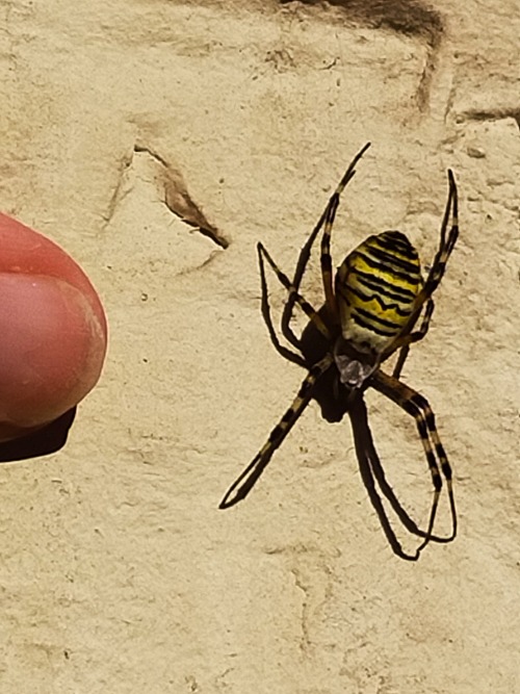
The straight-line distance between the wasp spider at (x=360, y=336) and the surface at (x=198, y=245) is 1.6 centimeters.
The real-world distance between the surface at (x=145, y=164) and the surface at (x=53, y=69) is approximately 1.1 centimeters.
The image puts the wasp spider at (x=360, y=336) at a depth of 17.1 centimeters.
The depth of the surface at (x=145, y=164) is 17.2 centimeters.
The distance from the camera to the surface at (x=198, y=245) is 17.1 centimeters.
